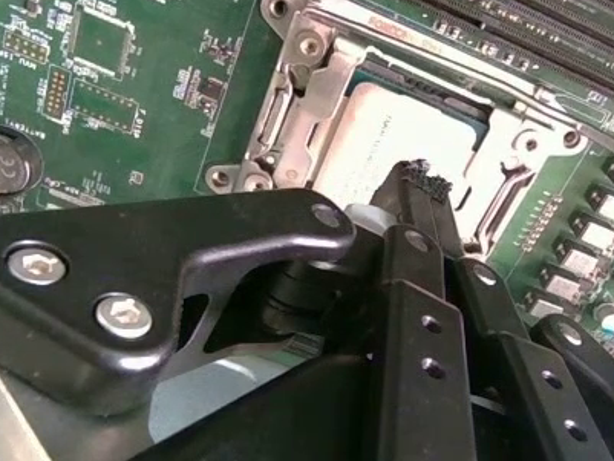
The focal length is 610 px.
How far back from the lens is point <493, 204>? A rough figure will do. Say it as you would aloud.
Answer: One hundred eighty-three millimetres.
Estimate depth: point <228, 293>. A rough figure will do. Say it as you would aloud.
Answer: One hundred millimetres.
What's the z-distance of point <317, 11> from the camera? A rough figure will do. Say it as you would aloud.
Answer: One hundred sixty-seven millimetres.
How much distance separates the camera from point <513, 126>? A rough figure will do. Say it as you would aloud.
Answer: One hundred seventy-one millimetres.
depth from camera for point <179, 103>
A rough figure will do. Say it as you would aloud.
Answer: One hundred eighty-nine millimetres.
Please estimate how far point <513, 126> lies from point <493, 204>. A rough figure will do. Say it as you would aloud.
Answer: Twenty-five millimetres.
